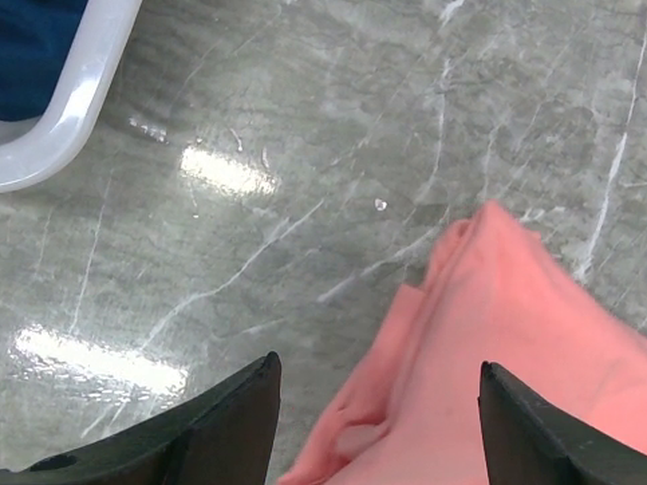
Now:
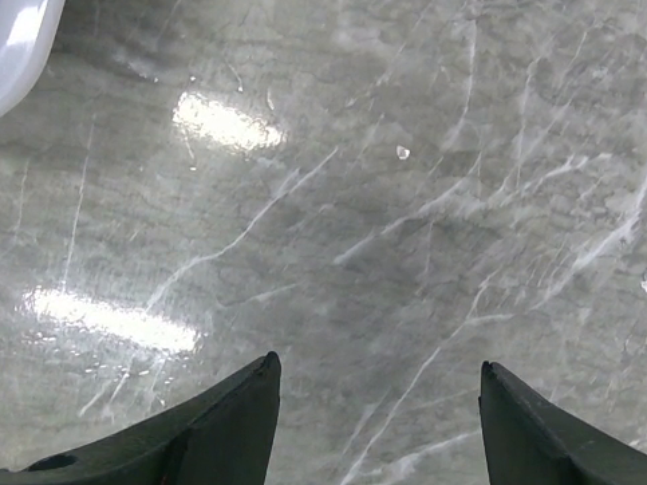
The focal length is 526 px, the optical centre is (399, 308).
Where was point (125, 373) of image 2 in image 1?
[126, 397]
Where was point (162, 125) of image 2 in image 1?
[171, 179]
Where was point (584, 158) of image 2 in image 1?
[541, 211]
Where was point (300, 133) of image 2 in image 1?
[291, 187]
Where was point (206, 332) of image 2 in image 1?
[202, 361]
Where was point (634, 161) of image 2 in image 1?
[585, 214]
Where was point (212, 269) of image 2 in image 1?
[209, 305]
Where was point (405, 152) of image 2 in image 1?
[382, 204]
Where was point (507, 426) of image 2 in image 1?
on the gripper
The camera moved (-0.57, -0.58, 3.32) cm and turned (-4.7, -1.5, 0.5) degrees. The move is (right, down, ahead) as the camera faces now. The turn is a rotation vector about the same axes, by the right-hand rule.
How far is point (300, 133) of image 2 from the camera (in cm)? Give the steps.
In image 1: (291, 187)
Lens distortion: small
Corrected for the turn = (291, 187) rotated by (4.7, 1.5, -0.5) degrees = (302, 142)
Shift in y = 142 - 133 = 9 px, too small to triangulate
Estimated depth ≈ 25.6 cm
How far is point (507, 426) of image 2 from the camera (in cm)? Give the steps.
In image 1: it moves with the camera, so can't triangulate
Estimated depth ≈ 11.5 cm
